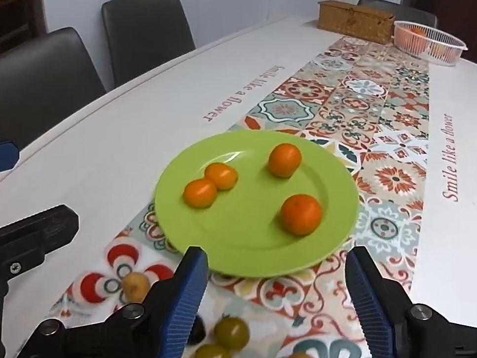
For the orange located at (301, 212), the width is 4.0 centimeters.
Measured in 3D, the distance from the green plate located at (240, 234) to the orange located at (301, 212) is 6.4 centimeters.
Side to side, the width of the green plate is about 21.4 centimeters.
